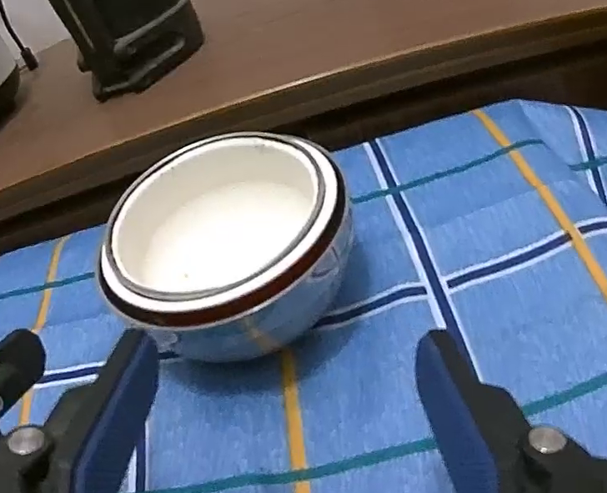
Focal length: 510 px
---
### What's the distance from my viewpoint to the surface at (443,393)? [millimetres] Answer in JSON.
{"result_mm": 100}

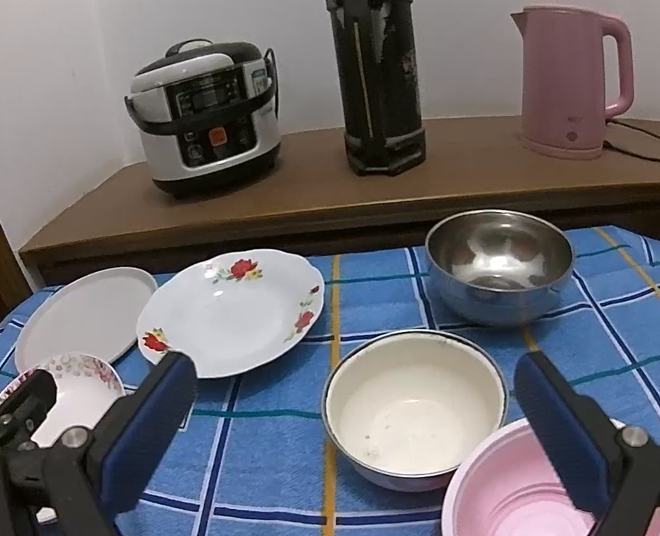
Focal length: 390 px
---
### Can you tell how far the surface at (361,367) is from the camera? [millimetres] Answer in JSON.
{"result_mm": 241}

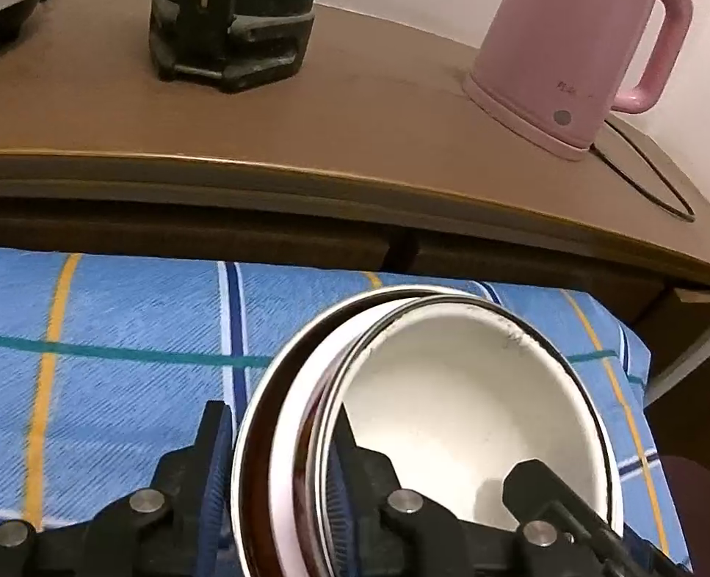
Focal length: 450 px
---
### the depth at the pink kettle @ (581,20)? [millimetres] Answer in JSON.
{"result_mm": 296}

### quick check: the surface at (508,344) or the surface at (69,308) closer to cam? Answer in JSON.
{"result": "surface at (508,344)"}

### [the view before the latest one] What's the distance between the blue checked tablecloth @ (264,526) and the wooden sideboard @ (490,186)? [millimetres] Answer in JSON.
{"result_mm": 409}

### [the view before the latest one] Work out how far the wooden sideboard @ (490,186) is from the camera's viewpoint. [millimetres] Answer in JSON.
{"result_mm": 418}

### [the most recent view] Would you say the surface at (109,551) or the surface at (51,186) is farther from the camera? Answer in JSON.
{"result": "surface at (51,186)"}

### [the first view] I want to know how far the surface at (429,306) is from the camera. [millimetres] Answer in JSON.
{"result_mm": 244}

